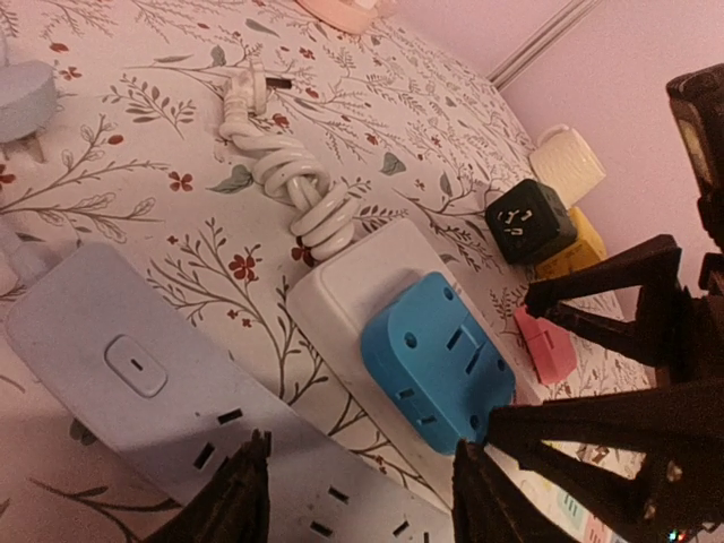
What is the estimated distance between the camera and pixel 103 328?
8.9 centimetres

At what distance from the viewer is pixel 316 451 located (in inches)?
4.30

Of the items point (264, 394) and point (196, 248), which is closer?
point (264, 394)

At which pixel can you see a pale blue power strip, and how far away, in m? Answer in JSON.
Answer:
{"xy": [126, 362], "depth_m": 0.089}

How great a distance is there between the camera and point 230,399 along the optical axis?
102 mm

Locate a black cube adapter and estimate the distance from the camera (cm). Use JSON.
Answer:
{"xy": [524, 222], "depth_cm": 29.3}

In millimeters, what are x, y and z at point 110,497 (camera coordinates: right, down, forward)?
(-76, 71, 87)

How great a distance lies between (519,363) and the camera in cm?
25.1

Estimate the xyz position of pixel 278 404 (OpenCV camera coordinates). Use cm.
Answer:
(-2.4, 4.2, 11.0)

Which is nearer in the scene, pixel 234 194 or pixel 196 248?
pixel 196 248

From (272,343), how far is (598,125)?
70.1 cm

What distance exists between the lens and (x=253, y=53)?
243 millimetres

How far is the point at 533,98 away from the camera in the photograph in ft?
2.234

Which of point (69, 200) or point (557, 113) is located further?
point (557, 113)

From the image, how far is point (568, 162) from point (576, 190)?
4.5cm

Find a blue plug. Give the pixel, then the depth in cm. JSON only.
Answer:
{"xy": [442, 362], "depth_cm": 13.4}

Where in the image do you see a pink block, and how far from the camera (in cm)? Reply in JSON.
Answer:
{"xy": [548, 344], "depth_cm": 25.7}

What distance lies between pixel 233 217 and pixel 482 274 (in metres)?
0.184

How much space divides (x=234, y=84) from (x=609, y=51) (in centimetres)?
71.9

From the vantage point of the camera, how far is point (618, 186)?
558mm

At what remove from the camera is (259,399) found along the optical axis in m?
0.107
